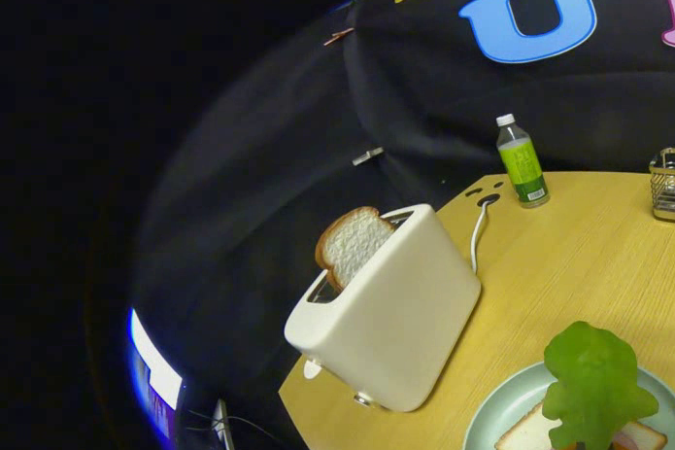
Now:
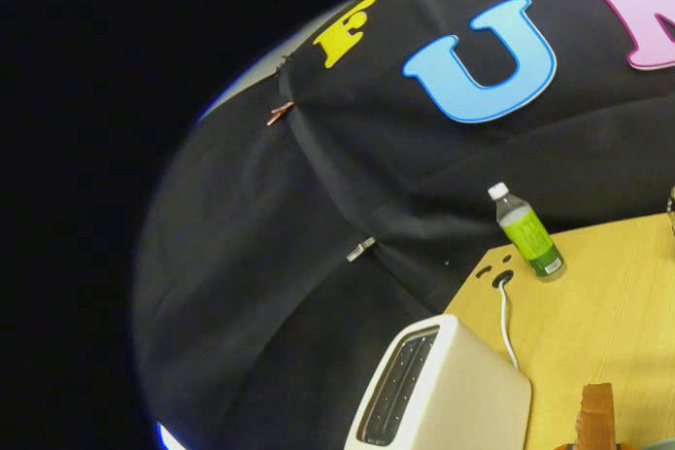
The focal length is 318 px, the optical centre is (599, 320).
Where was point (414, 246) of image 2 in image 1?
[417, 161]
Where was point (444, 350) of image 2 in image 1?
[408, 230]
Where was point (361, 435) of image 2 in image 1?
[312, 299]
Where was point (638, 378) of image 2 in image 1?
[578, 300]
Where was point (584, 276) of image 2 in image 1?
[561, 208]
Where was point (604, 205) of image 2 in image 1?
[603, 156]
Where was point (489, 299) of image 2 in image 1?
[470, 214]
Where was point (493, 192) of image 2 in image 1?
[501, 120]
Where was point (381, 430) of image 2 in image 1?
[330, 291]
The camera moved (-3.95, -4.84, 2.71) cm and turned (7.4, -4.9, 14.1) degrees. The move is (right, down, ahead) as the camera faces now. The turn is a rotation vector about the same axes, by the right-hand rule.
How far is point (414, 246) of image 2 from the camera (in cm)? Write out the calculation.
Same point in image 1: (417, 161)
Lens distortion: too large to triangulate
Depth ≈ 82.8 cm
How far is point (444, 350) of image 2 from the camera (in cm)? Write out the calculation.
Same point in image 1: (408, 230)
Lens distortion: too large to triangulate
Depth ≈ 26.3 cm
